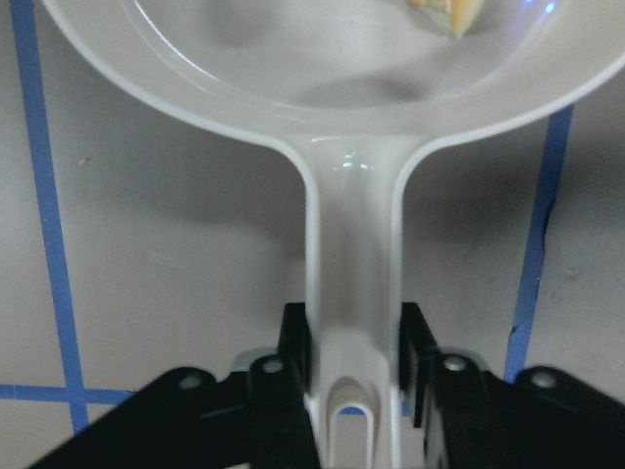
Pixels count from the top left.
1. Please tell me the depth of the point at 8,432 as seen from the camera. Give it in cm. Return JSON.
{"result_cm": 24.1}
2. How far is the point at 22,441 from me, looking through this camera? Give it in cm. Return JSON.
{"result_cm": 24.2}
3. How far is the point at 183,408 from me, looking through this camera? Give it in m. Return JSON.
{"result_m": 0.094}
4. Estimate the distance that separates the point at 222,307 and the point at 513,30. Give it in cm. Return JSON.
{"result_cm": 17.8}
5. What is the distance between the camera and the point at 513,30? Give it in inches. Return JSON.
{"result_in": 7.1}
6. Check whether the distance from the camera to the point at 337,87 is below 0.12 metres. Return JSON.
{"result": false}
